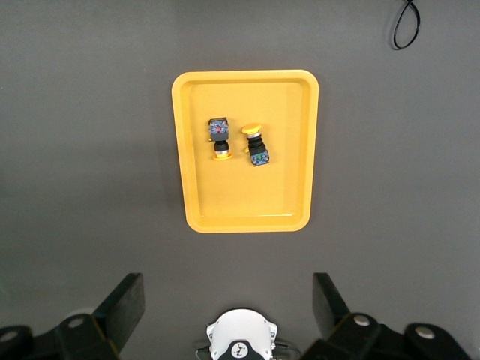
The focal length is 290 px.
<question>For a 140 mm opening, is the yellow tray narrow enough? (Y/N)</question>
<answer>N</answer>
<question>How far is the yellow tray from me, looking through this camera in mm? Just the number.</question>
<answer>634</answer>
